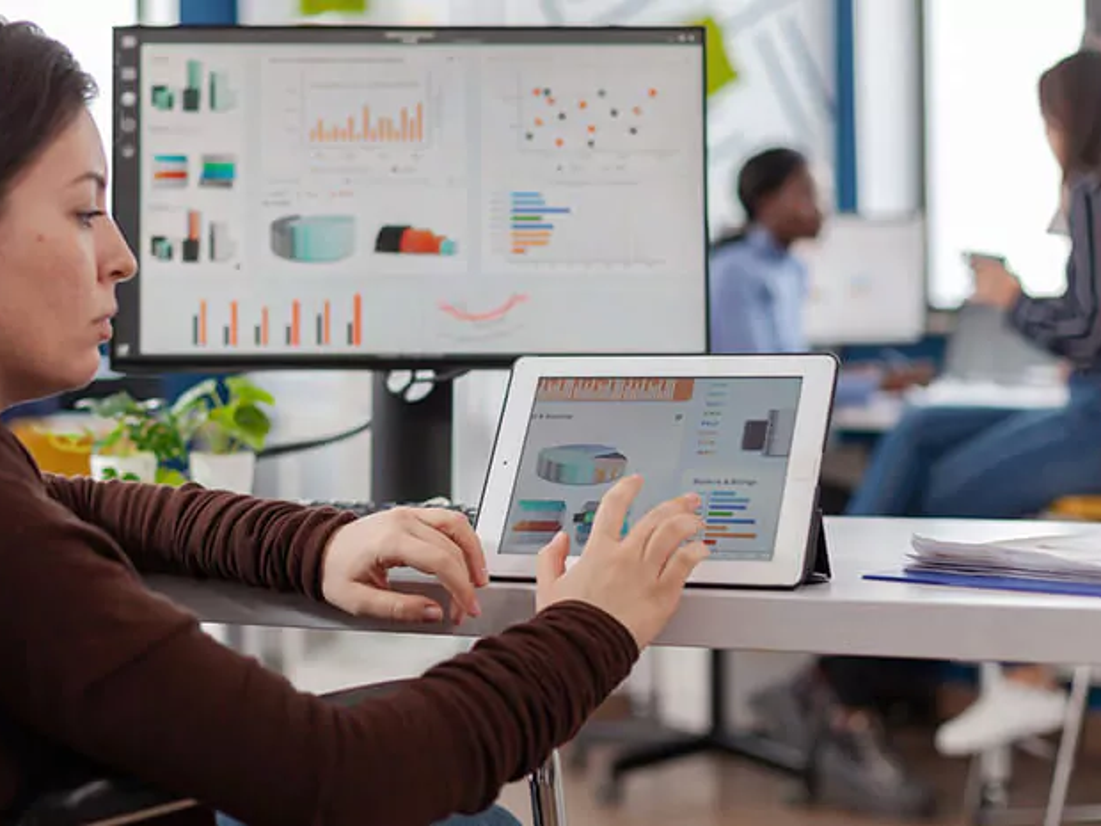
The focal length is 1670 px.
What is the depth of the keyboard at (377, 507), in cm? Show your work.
Endpoints: (302, 503), (477, 510)
Physical size ≈ 15.9 cm
Size in the image = √((477 − 302)² + (510 − 503)²) = 175 px
Depth = focal length × physical size / size in the image = 1670 × 15.9 / 175 = 151.7 cm
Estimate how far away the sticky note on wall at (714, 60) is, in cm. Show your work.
Endpoints: (706, 15), (722, 90)
Physical size ≈ 25.4 cm
Size in the image = √((722 − 706)² + (90 − 15)²) = 77 px
Depth = focal length × physical size / size in the image = 1670 × 25.4 / 77 = 550.9 cm
